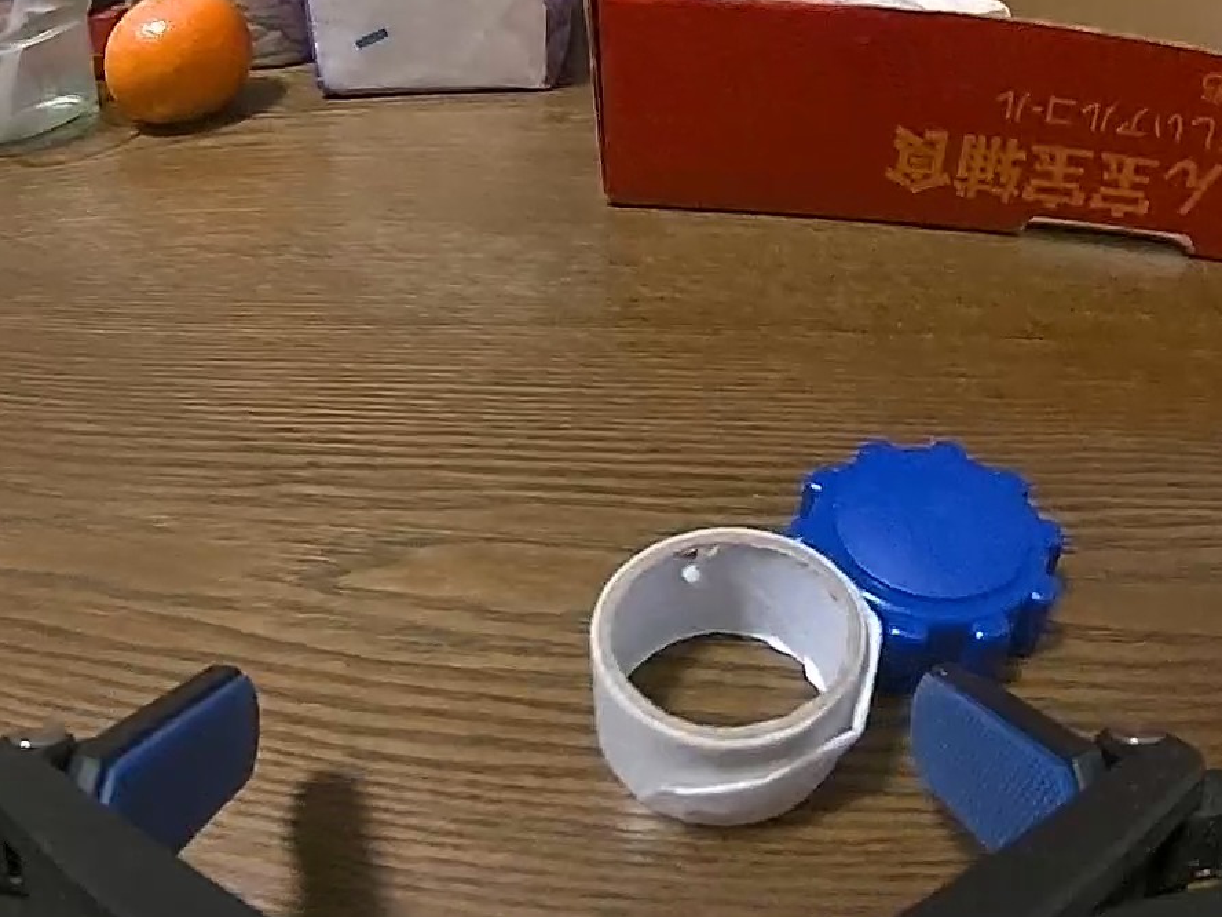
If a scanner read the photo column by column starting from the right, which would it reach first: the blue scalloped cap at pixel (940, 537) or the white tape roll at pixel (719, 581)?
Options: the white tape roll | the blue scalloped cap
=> the blue scalloped cap
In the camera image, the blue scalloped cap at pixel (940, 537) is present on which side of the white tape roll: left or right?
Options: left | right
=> right
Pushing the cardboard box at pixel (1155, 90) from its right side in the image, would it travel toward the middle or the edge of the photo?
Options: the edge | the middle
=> the middle
